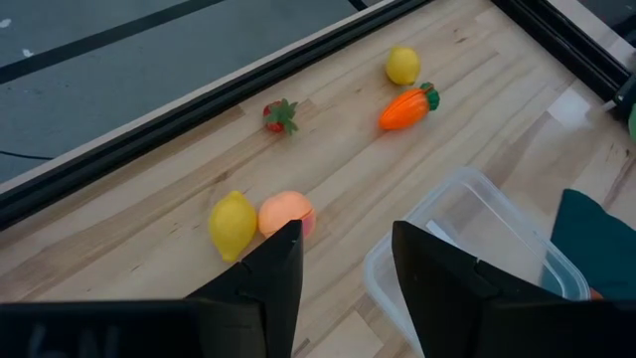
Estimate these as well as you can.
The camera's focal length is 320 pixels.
Q: Tell me how far into the scene the spot at pixel (x=367, y=203) sits, measured from the camera. Tell me briefly.
A: Approximately 35.7cm.
Q: Let me know the depth of the strawberry. Tell me briefly.
A: 34.7cm or so.
Q: How far is the orange carrot from me, looking through this camera? Answer in a sentence.
A: It's 38.2cm away.
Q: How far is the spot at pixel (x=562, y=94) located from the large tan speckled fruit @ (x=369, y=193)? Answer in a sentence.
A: No large tan speckled fruit in view, so I can't say.
Q: Find a yellow lemon. Give the pixel, then the depth in centimeters.
A: (x=233, y=226), 28.0cm
Q: Give the pixel coordinates of a small yellow fruit.
A: (x=402, y=66)
